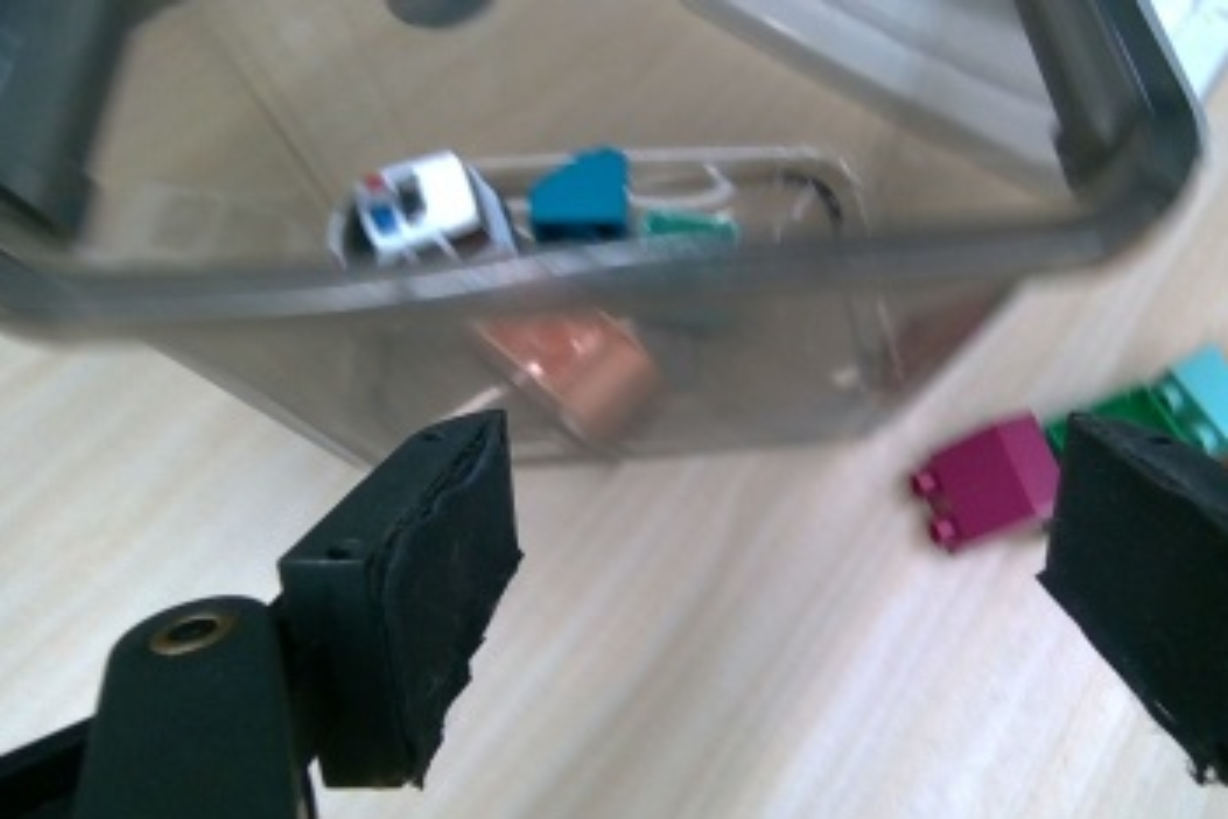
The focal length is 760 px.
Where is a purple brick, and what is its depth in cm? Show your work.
Location: (988, 481)
Opposite edges: (969, 435), (1005, 530)
Size in pixels = √((1005 − 969)² + (530 − 435)²) = 102 px
Physical size ≈ 3.0 cm
Distance = focal length × physical size / size in pixels = 760 × 3.0 / 102 = 22.4 cm
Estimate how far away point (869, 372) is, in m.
0.214
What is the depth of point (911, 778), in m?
0.216
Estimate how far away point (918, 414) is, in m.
0.264
